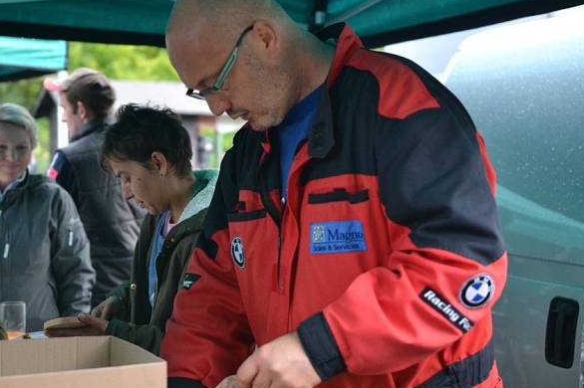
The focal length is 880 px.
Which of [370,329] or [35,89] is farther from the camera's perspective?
[35,89]

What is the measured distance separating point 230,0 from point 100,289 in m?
3.38

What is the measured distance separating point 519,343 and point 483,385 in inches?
51.0

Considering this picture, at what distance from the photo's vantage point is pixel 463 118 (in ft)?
5.98

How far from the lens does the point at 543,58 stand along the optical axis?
3402 millimetres

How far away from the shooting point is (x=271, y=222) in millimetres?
1914

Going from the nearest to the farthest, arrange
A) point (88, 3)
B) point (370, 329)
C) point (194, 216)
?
point (370, 329)
point (194, 216)
point (88, 3)

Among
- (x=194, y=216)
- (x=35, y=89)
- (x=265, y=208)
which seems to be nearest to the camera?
(x=265, y=208)

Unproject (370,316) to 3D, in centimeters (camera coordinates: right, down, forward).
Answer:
(14, 22, 155)

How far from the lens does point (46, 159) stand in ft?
86.2

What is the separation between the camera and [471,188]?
1.68 metres

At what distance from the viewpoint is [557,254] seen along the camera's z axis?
3069mm

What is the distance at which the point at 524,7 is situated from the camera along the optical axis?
9.76 ft

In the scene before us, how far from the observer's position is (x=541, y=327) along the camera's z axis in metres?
3.08

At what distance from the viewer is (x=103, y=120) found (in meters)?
5.03

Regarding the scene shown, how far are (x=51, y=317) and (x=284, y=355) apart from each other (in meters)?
2.83

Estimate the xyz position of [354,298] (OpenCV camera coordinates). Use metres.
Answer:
(0.11, 0.18, 1.56)

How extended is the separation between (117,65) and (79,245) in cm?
2231

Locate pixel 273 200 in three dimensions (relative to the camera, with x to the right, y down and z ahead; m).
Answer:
(-0.04, 0.01, 1.93)

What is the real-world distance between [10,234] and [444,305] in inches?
116

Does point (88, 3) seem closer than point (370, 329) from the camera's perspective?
No

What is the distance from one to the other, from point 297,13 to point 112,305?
57.2 inches

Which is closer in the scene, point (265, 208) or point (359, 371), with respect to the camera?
point (359, 371)
